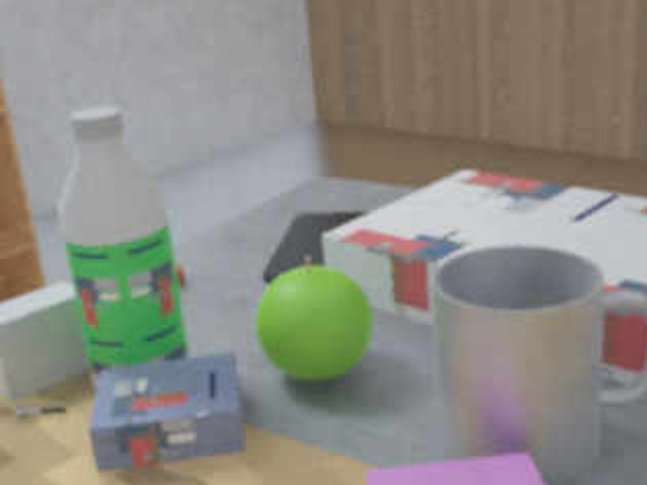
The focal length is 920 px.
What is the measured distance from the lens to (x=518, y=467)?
44.0cm

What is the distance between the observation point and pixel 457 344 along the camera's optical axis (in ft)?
1.504

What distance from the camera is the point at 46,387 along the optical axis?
0.611 metres

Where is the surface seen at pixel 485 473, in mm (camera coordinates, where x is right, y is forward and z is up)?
(77, 437, -110)

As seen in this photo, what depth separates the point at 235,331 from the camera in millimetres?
668

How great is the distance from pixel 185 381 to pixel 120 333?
56mm

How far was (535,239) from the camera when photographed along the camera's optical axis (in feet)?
2.135

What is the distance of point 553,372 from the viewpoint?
0.446m

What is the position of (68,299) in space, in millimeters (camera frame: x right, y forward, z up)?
(-169, 609, -38)

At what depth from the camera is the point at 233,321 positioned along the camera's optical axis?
0.685 metres

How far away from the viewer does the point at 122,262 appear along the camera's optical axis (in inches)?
21.77

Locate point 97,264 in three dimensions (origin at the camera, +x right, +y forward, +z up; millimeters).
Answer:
(-136, 553, -13)

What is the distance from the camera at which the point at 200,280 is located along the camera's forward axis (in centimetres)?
76.5

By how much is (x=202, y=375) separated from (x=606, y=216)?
0.324m
